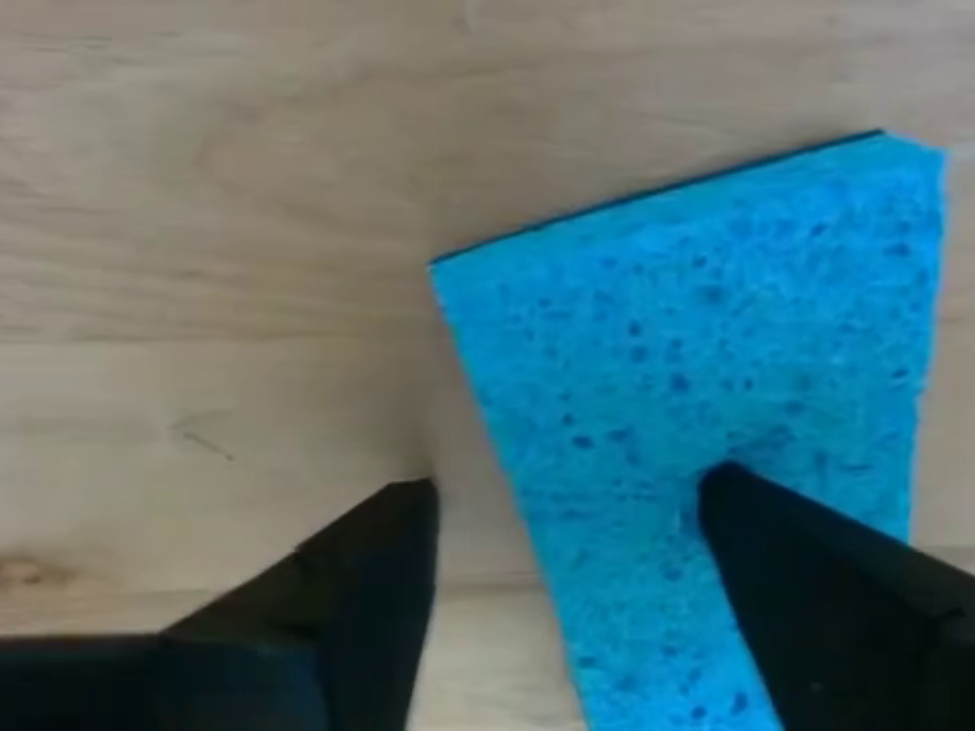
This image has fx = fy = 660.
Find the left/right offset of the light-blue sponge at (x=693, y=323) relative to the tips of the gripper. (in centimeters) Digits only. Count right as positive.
1.5
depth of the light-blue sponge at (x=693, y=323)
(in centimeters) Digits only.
8.7
